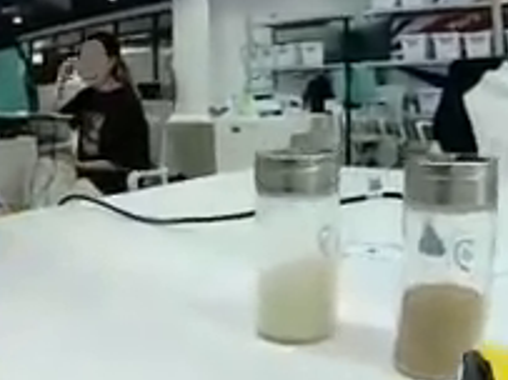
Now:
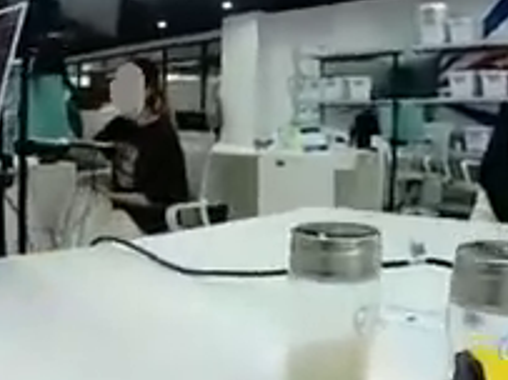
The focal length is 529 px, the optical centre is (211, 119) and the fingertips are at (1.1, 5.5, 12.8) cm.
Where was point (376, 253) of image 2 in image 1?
[335, 178]
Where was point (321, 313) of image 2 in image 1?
[287, 236]
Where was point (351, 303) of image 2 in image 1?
[314, 222]
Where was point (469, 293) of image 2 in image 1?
[418, 193]
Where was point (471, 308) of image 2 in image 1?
[423, 212]
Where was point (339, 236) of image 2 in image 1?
[299, 154]
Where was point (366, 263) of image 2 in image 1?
[325, 180]
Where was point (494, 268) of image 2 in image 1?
[442, 169]
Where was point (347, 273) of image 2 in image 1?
[307, 189]
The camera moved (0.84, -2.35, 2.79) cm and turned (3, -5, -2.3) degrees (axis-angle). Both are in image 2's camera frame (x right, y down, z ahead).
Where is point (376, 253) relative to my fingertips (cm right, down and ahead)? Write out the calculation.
In image 1: (335, 178)
Lens distortion: too large to triangulate
Depth: about 27.9 cm
Right of the camera: about 9.2 cm
Down from the camera: about 7.5 cm
From the fingertips = (right, down, depth) - fingertips = (9.2, 7.5, 27.9) - (1.1, 5.5, 12.8) = (8.1, 2.0, 15.1) cm
Between the fingers? no
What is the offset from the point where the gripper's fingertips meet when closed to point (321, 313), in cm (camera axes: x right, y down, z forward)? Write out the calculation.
In image 1: (287, 236)
Lens distortion: too large to triangulate
Depth: about 27.5 cm
Right of the camera: about 6.1 cm
Down from the camera: about 10.8 cm
From the fingertips = (right, down, depth) - fingertips = (6.1, 10.8, 27.5) - (1.1, 5.5, 12.8) = (5.0, 5.3, 14.7) cm
Between the fingers? no
